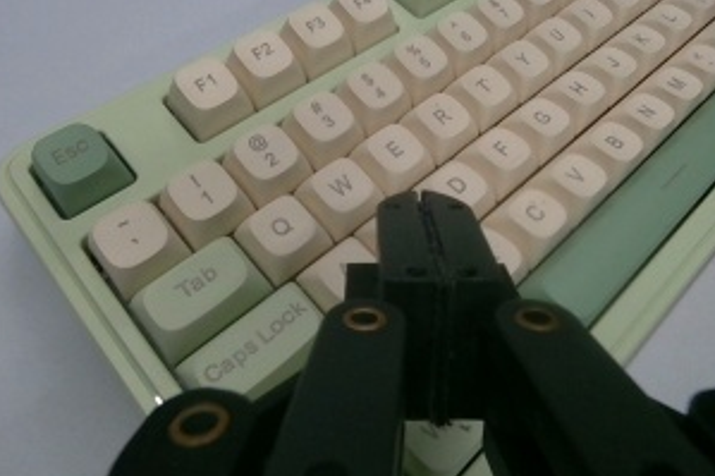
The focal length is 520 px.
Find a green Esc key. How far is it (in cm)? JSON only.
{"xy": [80, 168], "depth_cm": 12.3}
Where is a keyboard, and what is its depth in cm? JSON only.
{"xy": [579, 72], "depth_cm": 16.3}
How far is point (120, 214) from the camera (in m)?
0.119
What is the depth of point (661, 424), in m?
0.050
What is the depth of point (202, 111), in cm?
13.7
